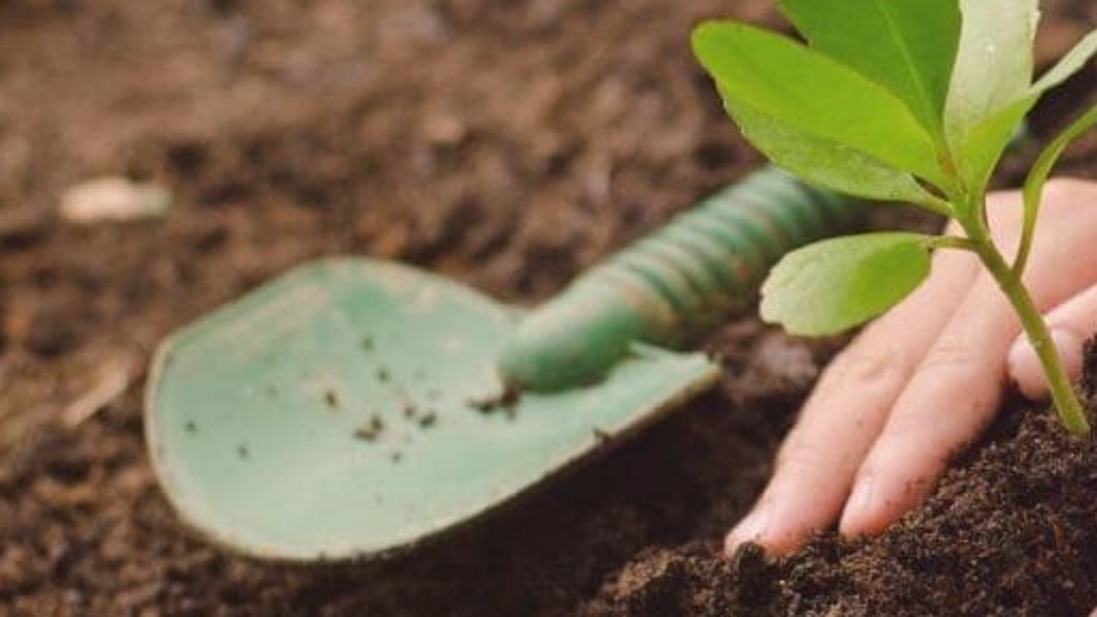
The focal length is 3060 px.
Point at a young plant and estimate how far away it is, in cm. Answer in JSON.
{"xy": [894, 86], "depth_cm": 51.4}
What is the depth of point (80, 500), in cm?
68.4
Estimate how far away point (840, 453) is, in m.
0.590
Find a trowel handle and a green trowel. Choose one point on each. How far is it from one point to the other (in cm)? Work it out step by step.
Trowel handle: at (671, 281), depth ≈ 65.8 cm
Green trowel: at (442, 380), depth ≈ 66.8 cm
Offset across the image ≈ 5.6 cm
Depth offset = 66.8 − 65.8 = 1.0 cm
Distance = √(offset across the image² + depth offset²) = √(5.6² + 1.0²) = 5.7 cm
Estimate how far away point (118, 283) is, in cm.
76.5
